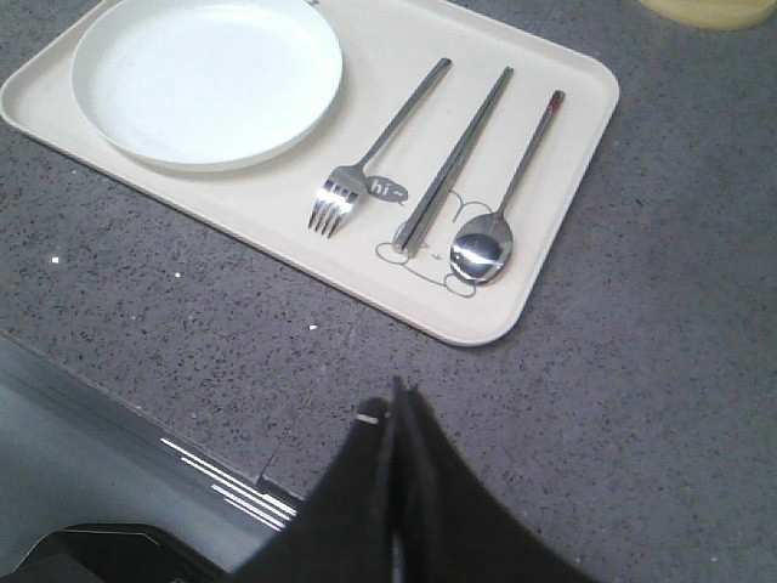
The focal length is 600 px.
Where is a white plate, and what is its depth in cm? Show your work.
Position in the image: (209, 85)
Edge pixels: (72, 85), (338, 85)
Span in pixels = 338 - 72 = 266 px
Real span: about 17.8 cm
Distance = focal length * real span / span in pixels = 600 * 17.8 / 266 = 40.2 cm
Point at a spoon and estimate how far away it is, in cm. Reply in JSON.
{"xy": [481, 249], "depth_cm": 36.9}
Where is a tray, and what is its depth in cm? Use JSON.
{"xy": [392, 39], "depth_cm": 46.7}
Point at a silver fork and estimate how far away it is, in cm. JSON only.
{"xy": [341, 191], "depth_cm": 37.9}
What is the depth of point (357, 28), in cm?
47.0
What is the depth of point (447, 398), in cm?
33.1
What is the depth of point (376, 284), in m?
0.362
